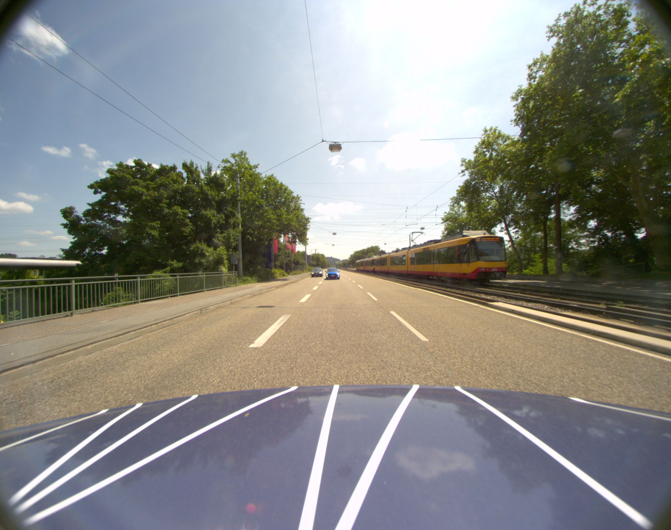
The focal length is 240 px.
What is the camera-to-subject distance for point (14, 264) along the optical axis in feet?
62.5

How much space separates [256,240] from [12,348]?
2052cm

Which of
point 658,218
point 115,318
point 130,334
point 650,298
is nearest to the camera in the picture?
point 130,334

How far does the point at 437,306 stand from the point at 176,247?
71.6 ft

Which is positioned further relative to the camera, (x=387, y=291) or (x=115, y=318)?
(x=387, y=291)

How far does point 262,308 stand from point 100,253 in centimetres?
1939

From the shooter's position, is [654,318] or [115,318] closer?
[654,318]

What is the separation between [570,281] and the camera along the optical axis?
18468 mm

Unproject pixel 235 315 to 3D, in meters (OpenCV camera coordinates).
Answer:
(-3.62, 1.70, 8.45)

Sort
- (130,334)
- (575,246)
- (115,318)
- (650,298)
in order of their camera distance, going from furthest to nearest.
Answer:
(575,246) → (650,298) → (115,318) → (130,334)

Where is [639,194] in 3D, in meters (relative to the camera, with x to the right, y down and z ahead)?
(21.71, -5.22, 16.93)

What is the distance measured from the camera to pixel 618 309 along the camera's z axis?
7.34 m

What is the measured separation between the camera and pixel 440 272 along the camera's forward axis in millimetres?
19796

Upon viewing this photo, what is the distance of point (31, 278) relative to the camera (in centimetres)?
2917

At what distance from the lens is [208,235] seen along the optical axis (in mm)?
23513

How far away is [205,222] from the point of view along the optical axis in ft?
63.4

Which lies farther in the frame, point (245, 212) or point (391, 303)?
point (245, 212)

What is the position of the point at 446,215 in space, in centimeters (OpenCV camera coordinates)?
(1924, -917, 4121)

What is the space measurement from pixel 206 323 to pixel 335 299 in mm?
6020

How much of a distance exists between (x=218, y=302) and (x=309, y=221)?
2162cm

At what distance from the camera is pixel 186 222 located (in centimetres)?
1828

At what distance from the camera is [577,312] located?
756cm

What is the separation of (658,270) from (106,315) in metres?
31.5
